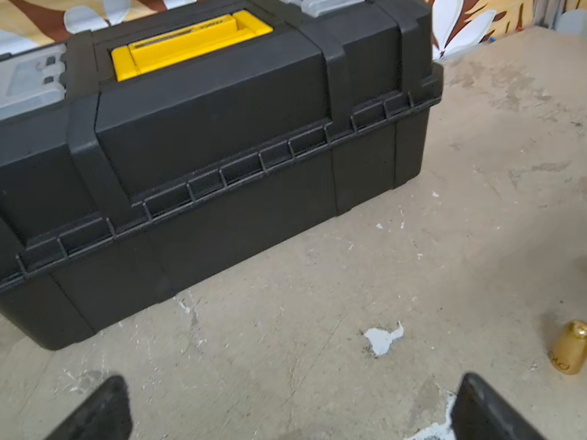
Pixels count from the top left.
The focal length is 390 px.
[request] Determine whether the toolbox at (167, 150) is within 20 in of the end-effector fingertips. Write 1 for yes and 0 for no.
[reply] 1
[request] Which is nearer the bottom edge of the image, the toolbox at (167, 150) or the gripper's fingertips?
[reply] the gripper's fingertips
